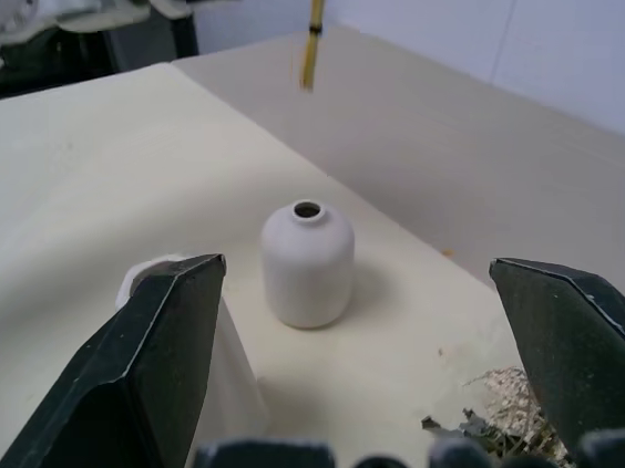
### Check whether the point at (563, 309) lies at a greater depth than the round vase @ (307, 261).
Nope

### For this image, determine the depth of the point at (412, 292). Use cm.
38.9 cm, roughly.

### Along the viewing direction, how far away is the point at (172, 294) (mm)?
Maybe 72 mm.

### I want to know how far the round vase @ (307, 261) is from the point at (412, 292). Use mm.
I'd say 127 mm.

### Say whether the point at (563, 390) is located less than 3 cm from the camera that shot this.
Nope

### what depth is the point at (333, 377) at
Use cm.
Roughly 32.3 cm from the viewpoint.

